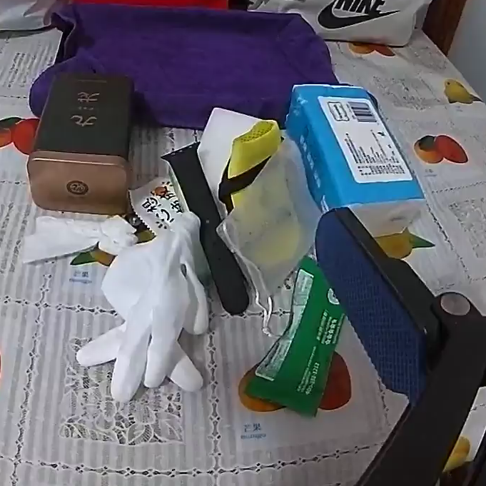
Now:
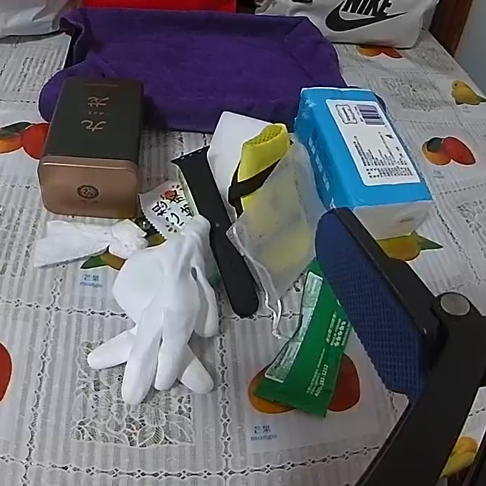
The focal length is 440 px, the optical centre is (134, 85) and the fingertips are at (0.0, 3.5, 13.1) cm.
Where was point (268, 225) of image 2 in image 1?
[258, 222]
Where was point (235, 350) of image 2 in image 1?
[225, 347]
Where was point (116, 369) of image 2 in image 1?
[105, 366]
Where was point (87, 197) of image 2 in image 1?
[76, 193]
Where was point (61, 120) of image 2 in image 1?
[51, 116]
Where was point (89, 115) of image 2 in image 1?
[79, 110]
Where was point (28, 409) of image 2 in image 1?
[17, 407]
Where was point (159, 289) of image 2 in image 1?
[148, 286]
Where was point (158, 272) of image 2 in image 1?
[147, 269]
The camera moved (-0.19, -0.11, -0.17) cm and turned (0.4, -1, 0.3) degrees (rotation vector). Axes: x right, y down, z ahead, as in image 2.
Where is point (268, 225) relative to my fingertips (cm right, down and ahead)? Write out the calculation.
Match in image 1: (258, 222)
Lens distortion: too large to triangulate
Depth ≈ 30.6 cm
Right of the camera ≈ 10.1 cm
Down from the camera ≈ 10.5 cm
Offset = (right, down, depth) − fingertips = (10.1, 10.5, 30.6) − (0.0, 3.5, 13.1) = (10.1, 7.0, 17.5) cm
Between the fingers? no
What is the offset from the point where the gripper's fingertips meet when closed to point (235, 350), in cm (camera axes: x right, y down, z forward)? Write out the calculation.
Match in image 1: (225, 347)
Lens distortion: too large to triangulate
Depth ≈ 26.6 cm
Right of the camera ≈ 7.2 cm
Down from the camera ≈ 18.8 cm
Offset = (right, down, depth) − fingertips = (7.2, 18.8, 26.6) − (0.0, 3.5, 13.1) = (7.2, 15.3, 13.5) cm
Between the fingers? no
